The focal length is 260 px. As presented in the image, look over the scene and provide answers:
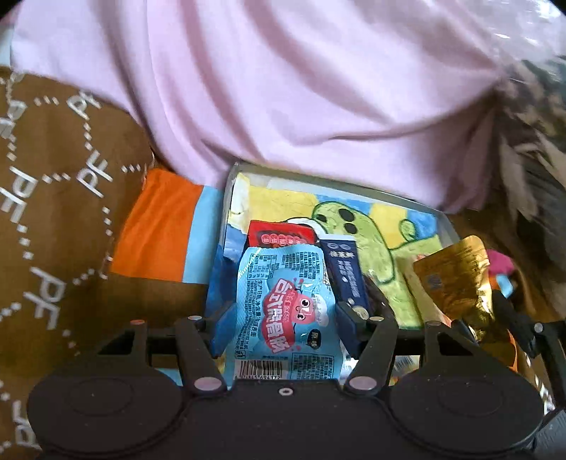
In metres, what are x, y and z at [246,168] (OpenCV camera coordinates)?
(-0.049, -0.092, 0.311)

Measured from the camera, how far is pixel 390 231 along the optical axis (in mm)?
360

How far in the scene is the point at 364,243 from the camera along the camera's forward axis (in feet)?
1.081

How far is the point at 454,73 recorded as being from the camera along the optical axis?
302 millimetres

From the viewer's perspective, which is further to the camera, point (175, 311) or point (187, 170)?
point (187, 170)

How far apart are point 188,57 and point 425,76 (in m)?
0.330

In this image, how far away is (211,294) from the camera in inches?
7.46

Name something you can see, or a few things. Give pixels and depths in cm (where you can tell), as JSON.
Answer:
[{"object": "shallow tray", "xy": [446, 220], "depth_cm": 38.6}, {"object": "dark blue packet", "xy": [345, 272], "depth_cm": 26.8}, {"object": "brown patterned fabric", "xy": [53, 212]}, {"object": "red packet", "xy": [279, 233], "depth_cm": 28.3}, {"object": "light blue snack packet", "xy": [283, 304], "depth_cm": 13.9}]

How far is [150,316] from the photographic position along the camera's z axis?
191 mm

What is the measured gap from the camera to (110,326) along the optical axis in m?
0.167

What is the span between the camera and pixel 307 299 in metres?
0.140

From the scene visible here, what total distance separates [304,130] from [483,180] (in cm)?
39.1

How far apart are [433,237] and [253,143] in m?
0.316

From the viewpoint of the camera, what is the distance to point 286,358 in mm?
127

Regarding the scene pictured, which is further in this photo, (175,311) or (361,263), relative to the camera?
(361,263)

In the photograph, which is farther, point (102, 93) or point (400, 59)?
point (400, 59)

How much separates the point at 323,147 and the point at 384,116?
0.318 feet

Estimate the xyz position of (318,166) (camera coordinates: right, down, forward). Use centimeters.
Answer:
(4.0, -9.8, 32.2)
